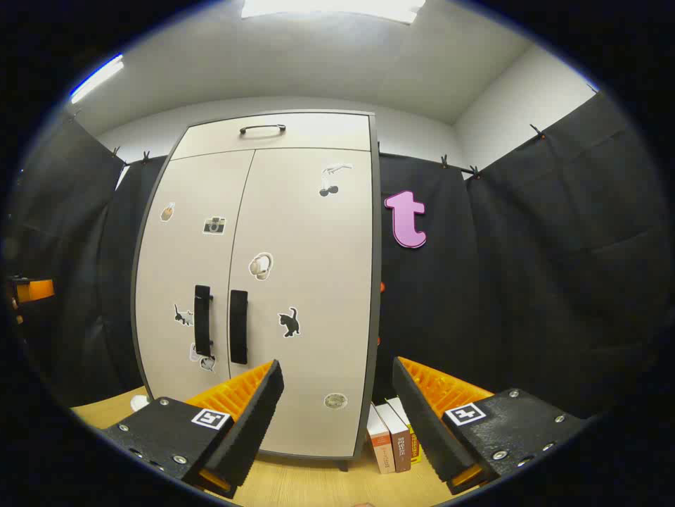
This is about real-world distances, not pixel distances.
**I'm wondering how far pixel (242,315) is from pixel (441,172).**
around 1.379 m

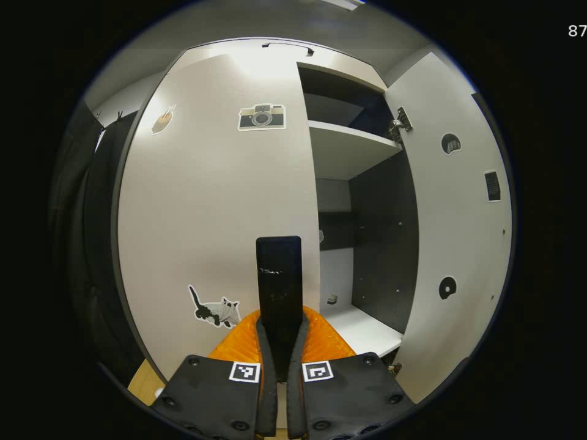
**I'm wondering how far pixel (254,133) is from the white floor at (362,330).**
around 0.508 m

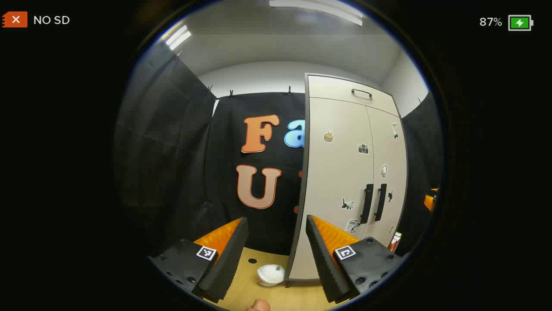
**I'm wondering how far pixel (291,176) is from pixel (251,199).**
around 0.329 m

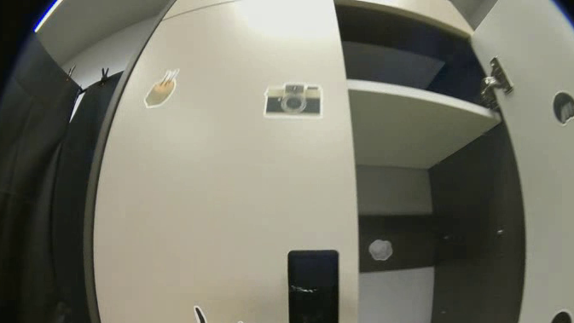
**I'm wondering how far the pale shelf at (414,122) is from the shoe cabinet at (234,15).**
around 0.277 m

